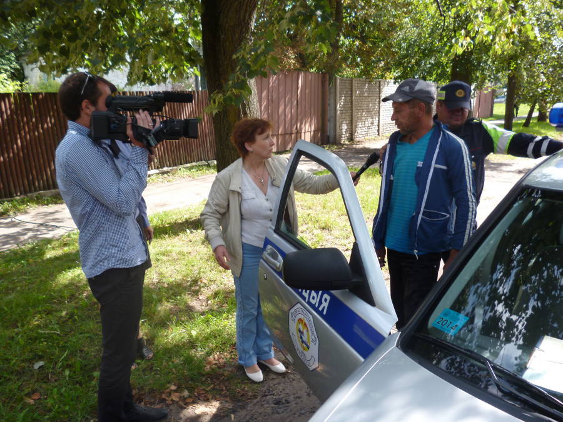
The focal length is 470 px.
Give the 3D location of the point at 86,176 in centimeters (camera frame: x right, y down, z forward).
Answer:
(-95, -17, 229)

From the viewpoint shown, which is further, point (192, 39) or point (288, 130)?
point (288, 130)

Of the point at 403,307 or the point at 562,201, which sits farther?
the point at 403,307

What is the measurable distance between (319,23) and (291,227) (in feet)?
7.35

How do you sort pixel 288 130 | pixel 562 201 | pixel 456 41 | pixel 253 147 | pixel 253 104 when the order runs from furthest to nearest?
pixel 288 130, pixel 456 41, pixel 253 104, pixel 253 147, pixel 562 201

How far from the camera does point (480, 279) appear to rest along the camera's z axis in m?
1.64

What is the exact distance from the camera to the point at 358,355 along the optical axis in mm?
1791

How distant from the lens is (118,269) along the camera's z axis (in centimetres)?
248

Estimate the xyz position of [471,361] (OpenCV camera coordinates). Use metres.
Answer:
(0.58, 0.46, 1.43)

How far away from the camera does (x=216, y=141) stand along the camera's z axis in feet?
19.9

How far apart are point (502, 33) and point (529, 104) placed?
21.6 meters

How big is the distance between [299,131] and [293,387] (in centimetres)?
1200

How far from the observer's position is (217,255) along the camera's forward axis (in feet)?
9.80

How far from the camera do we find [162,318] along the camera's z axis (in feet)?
14.0

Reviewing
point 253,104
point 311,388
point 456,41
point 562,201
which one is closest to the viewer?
point 562,201

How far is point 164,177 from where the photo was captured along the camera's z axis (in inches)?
409

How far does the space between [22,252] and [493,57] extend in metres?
13.0

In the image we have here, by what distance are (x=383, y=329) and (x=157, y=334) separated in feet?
9.09

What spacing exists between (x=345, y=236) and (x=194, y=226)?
91.2 inches

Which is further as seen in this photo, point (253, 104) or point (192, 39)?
point (192, 39)

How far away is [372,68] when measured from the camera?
18656 mm

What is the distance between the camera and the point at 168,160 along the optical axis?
10930 mm

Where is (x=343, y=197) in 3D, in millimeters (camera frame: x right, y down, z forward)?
(263, -58, 1994)
